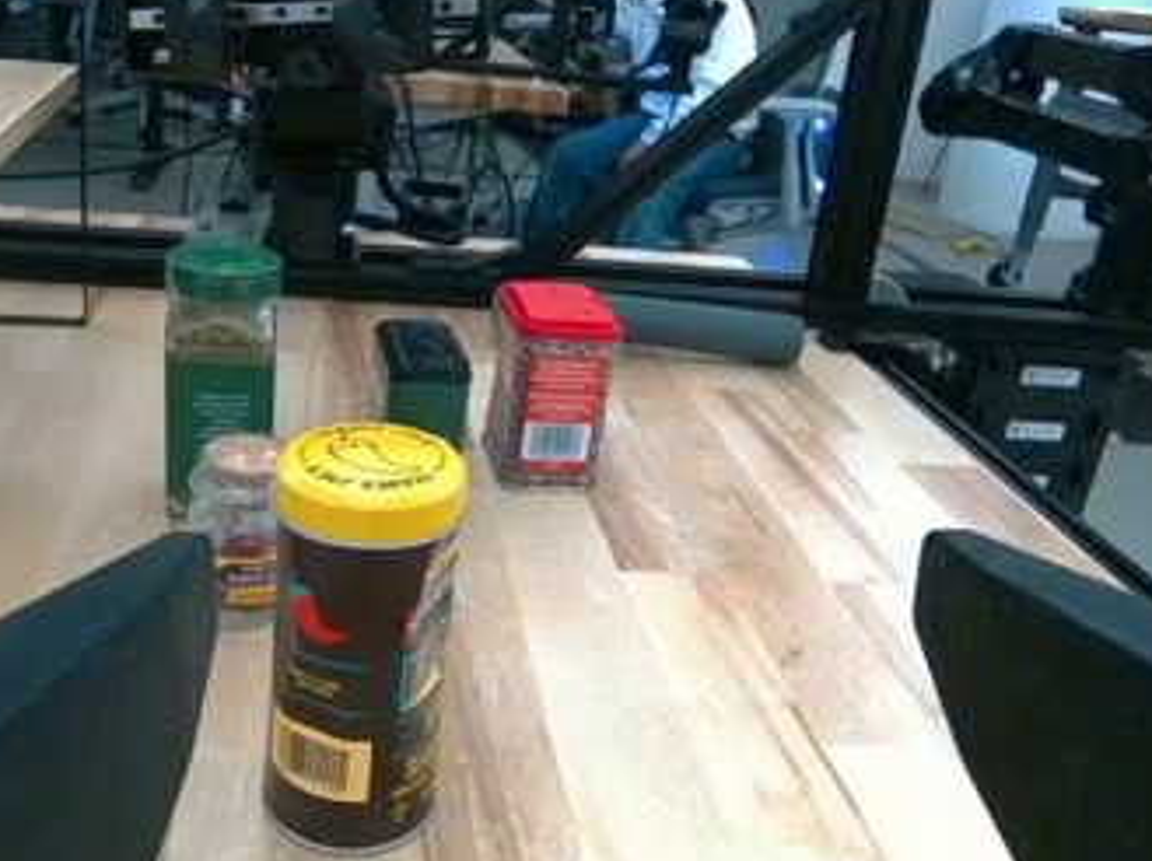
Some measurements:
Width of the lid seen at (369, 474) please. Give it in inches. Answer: 1.8 in or so.
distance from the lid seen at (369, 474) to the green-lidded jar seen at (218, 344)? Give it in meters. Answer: It's about 0.179 m.
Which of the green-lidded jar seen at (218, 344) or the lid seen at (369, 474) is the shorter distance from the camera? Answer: Going with the lid.
